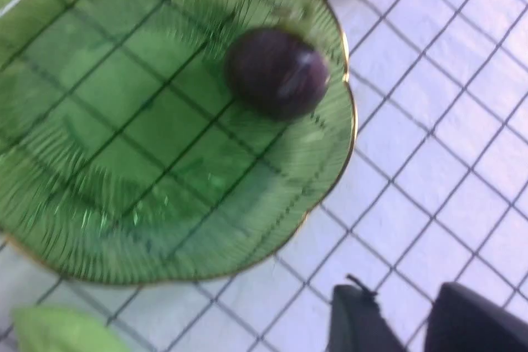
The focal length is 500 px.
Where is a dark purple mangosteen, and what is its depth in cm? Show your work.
Position in the image: (276, 72)
Opposite edges: (235, 40), (318, 103)
Apparent span = sqrt((318 - 235)**2 + (103 - 40)**2) = 104 px
Physical span ~ 6.5 cm
Distance = focal length * physical span / apparent span = 500 * 6.5 / 104 = 31.2 cm
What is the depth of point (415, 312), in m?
0.337
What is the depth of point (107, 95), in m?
0.331
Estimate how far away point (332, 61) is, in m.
0.306
